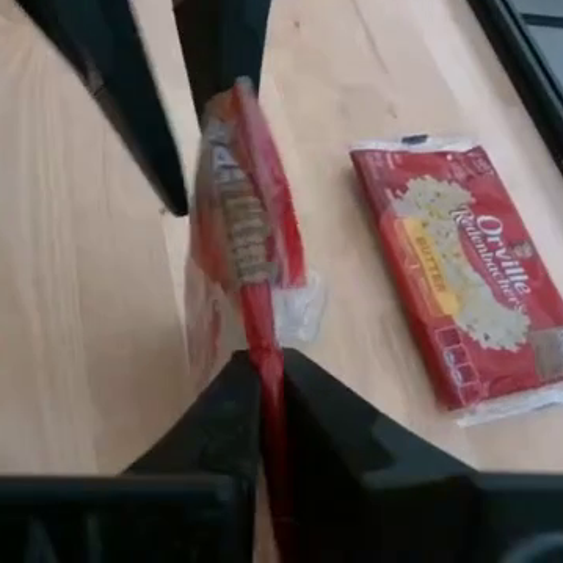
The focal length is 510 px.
What would the red popcorn bag seen at x=510, y=359 measure tip to tip in meters? Use a full sentence. Along its longest axis, the red popcorn bag seen at x=510, y=359 measures 0.173 m.
Could you estimate how far the red popcorn bag seen at x=510, y=359 is from the camera in meters? Use a full sentence. From the viewpoint of this photo, the red popcorn bag seen at x=510, y=359 is 0.268 m away.
